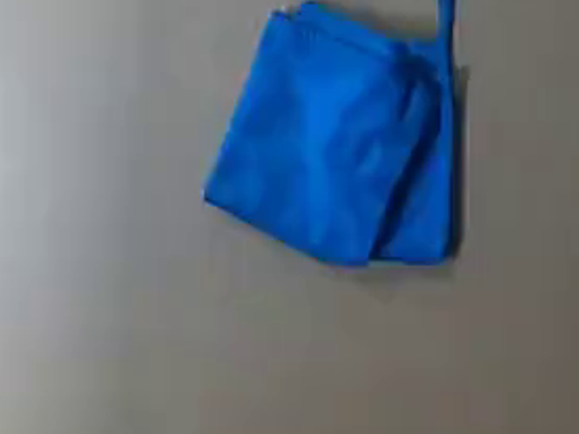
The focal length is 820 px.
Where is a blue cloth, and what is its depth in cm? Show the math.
Pixel: (344, 142)
Opposite edges: (332, 5), (332, 264)
Span in the image = 264 − 5 = 259 px
Physical span ≈ 16.5 cm
Depth = focal length × physical span ÷ span in the image = 820 × 16.5 ÷ 259 = 52.2 cm
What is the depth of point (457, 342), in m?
0.573
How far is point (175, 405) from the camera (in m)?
0.594
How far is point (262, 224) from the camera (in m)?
0.546
